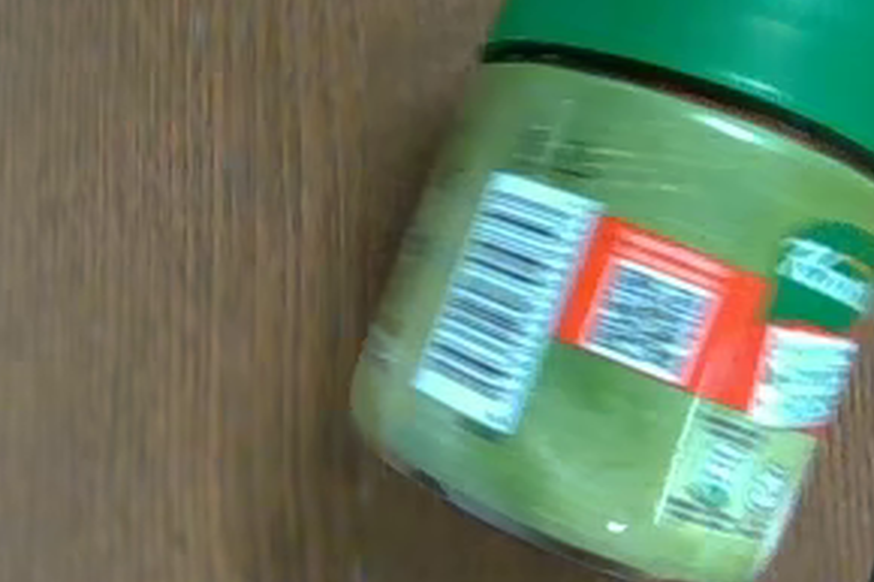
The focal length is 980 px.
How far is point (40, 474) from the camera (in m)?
0.225
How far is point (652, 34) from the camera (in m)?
0.125
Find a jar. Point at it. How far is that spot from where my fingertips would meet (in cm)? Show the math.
Where the fingertips would meet: at (360, 577), depth ≈ 9.5 cm
Jar: at (631, 294), depth ≈ 12.0 cm
Ahead = object depth - fingertip depth = 12.0 - 9.5 = 2.5 cm
Right of the fingertips ≈ 3.3 cm
Down from the fingertips ≈ -2.6 cm
Straight-line distance = √(ahead² + right² + down²) = √(2.5² + 3.3² + (-2.6)²) = 4.9 cm
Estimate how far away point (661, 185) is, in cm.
12.1
